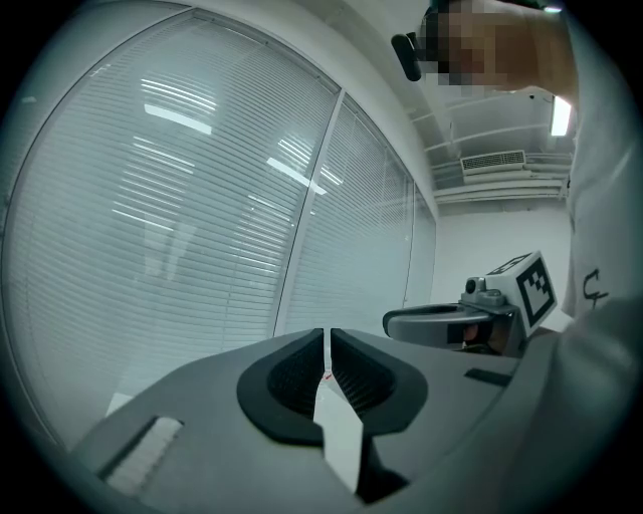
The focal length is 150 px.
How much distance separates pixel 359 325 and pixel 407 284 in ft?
2.400

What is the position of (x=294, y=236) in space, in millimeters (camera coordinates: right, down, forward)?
(-100, -72, 537)

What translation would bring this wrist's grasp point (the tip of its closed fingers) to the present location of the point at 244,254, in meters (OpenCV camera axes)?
(-0.253, -0.059, 0.336)

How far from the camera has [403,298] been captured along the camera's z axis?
1223 millimetres

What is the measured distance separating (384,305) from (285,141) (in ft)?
3.634

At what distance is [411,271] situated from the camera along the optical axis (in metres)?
1.328

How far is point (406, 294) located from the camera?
4.137 ft

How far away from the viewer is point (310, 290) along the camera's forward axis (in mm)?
607

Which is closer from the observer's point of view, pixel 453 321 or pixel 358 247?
pixel 453 321

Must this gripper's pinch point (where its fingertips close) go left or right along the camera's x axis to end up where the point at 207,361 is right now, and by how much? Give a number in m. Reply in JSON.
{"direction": "left", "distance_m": 0.062}

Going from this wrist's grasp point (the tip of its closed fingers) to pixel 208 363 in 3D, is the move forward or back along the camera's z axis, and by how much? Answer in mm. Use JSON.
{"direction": "back", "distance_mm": 59}

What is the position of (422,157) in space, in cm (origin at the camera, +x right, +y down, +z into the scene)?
(147.0, -146.5, 175.8)

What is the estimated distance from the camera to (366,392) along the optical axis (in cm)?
6.5

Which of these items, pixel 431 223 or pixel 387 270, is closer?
pixel 387 270

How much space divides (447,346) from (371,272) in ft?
2.635

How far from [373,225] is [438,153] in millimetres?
2541

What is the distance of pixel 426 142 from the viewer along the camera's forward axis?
6.160 feet

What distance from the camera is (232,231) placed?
0.416 meters

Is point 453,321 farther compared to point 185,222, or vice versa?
point 185,222

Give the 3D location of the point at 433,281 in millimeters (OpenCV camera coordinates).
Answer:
(1654, 379, 1954)

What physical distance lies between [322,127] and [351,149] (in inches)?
9.43

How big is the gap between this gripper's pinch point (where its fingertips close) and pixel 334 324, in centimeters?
64.7

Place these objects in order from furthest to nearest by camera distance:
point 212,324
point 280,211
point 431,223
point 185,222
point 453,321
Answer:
point 431,223, point 280,211, point 212,324, point 185,222, point 453,321

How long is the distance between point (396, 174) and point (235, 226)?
4.413 ft

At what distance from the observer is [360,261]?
0.809 metres

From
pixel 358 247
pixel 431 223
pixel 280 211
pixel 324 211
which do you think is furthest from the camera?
pixel 431 223

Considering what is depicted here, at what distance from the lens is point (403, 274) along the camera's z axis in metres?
1.202
